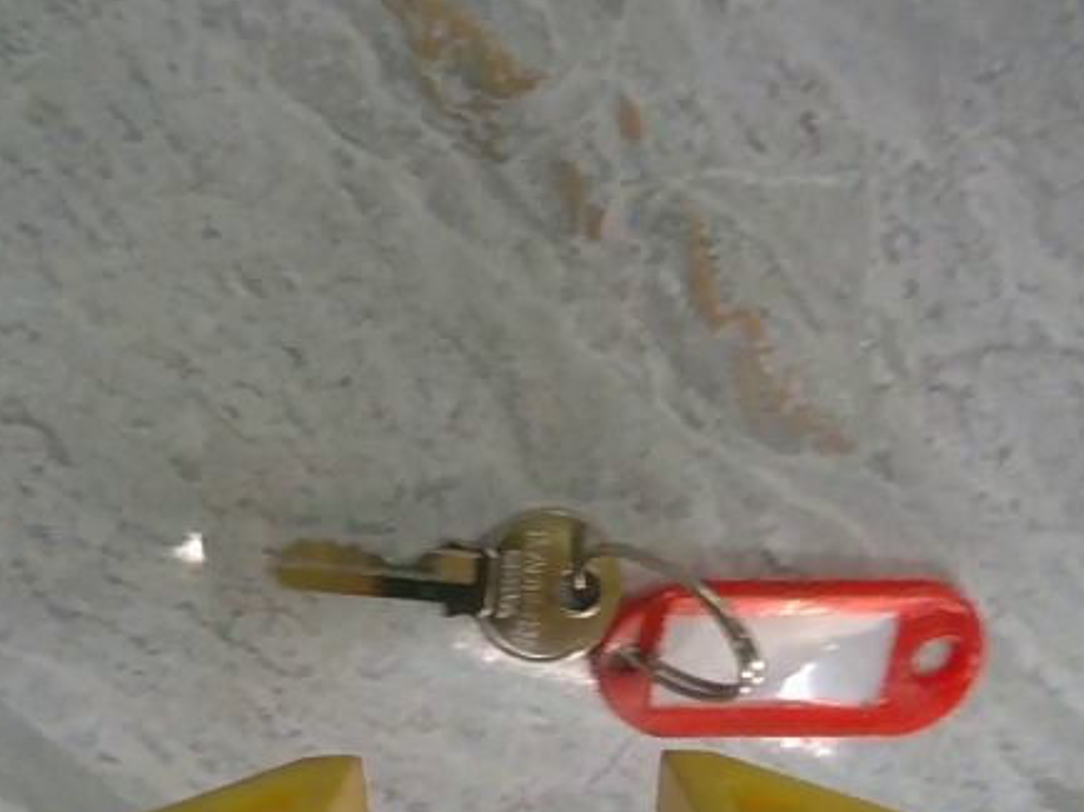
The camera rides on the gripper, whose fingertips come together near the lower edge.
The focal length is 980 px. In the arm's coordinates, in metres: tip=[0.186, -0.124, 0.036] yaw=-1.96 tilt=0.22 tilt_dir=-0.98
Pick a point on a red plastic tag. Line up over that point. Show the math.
Red plastic tag: pixel (925, 673)
Going straight down, the gripper lands at: (480, 676)
Gap right in the image: about 0.056 m
Gap up in the image: about -0.003 m
Image right, in the arm's axes = (cos(yaw), sin(yaw)) = (cos(-1.96), sin(-1.96)) = (-0.379, -0.925)
Image up, in the arm's axes = (-sin(yaw), cos(yaw)) = (0.925, -0.379)
Move = gap right * image right + gap up * image up = 0.056 * (-0.379, -0.925) + (-0.003) * (0.925, -0.379) = (-0.024, -0.051) m
Goal = tip + move = (0.186, -0.124) + (-0.024, -0.051) = (0.162, -0.175) m
Distance to move = sqrt((-0.024)^2 + (-0.051)^2) = 0.056 m
Lined up to begin with (within 0.02 m)? 0.056 >= 0.02, so no
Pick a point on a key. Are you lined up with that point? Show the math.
Key: pixel (539, 599)
Going straight down, the gripper lands at: (480, 676)
Gap right in the image: about 0.008 m
Gap up in the image: about 0.011 m
Image right, in the arm's axes = (cos(yaw), sin(yaw)) = (cos(-1.96), sin(-1.96)) = (-0.379, -0.925)
Image up, in the arm's axes = (-sin(yaw), cos(yaw)) = (0.925, -0.379)
Move = gap right * image right + gap up * image up = 0.008 * (-0.379, -0.925) + 0.011 * (0.925, -0.379) = (0.007, -0.012) m
Goal = tip + move = (0.186, -0.124) + (0.007, -0.012) = (0.193, -0.136) m
Distance to move = sqrt(0.007^2 + (-0.012)^2) = 0.014 m
Lined up (within 0.02 m)? 0.014 < 0.02, so yes
